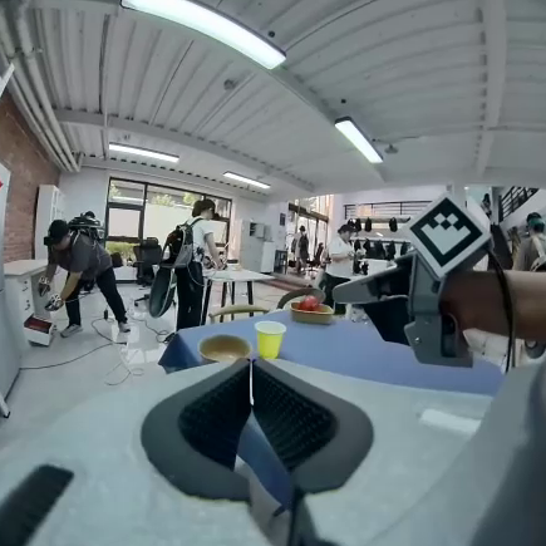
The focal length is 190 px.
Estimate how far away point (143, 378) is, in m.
1.253
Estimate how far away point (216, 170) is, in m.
4.343
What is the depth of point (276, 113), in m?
2.151
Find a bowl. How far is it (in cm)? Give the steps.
Location: (224, 350)
Opposite edges: (198, 348), (251, 348)
Size in pixels = 251 - 198 = 53 px
Real size ≈ 12.0 cm
Depth = focal length × real size / size in pixels = 190 × 12.0 / 53 = 43.0 cm
